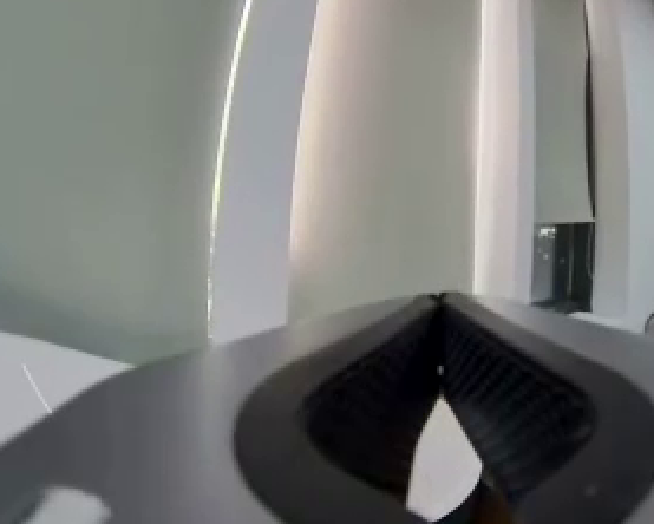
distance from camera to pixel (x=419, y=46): 113.7 centimeters
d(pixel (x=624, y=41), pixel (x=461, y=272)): 157.4 centimeters
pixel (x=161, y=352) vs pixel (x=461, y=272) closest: Pixel (x=161, y=352)
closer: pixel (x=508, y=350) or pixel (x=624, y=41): Pixel (x=508, y=350)
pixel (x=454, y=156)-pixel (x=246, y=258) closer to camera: Pixel (x=246, y=258)
